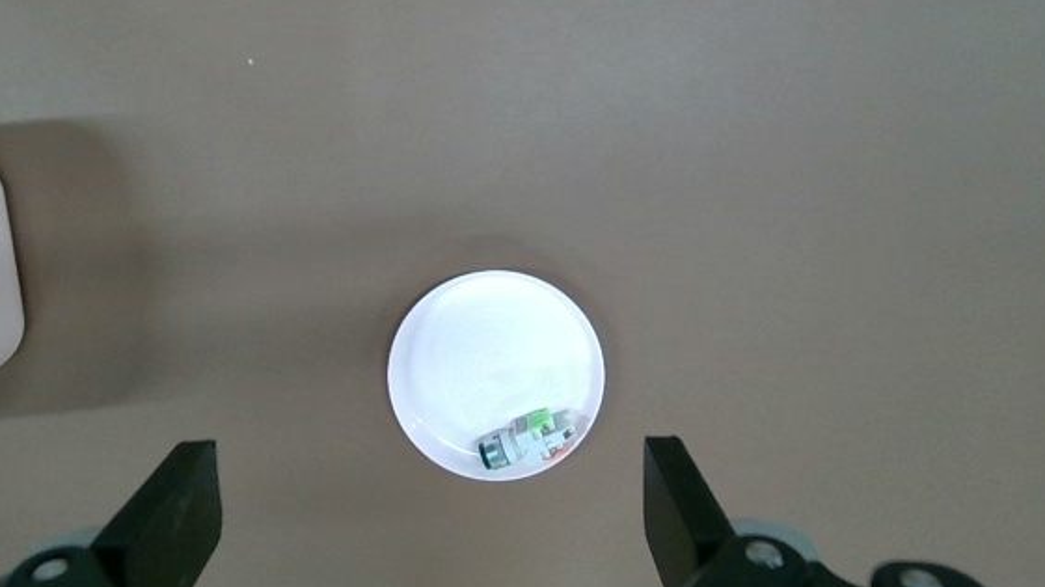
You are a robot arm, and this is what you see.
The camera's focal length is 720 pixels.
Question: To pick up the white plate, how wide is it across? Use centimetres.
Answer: about 18.5cm

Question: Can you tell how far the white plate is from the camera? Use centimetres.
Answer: about 62.2cm

